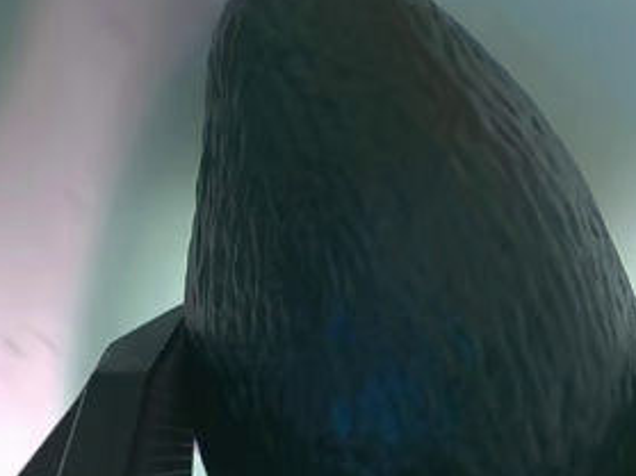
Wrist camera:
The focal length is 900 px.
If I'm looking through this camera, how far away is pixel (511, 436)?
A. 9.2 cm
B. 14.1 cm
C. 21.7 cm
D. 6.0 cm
A. 9.2 cm
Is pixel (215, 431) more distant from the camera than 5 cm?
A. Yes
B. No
A. Yes
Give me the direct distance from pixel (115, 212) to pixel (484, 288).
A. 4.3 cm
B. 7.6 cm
B. 7.6 cm
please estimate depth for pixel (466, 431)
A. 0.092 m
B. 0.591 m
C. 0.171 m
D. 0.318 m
A. 0.092 m
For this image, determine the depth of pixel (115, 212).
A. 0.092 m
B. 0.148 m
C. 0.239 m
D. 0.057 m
B. 0.148 m
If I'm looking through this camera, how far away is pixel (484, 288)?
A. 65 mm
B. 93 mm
B. 93 mm
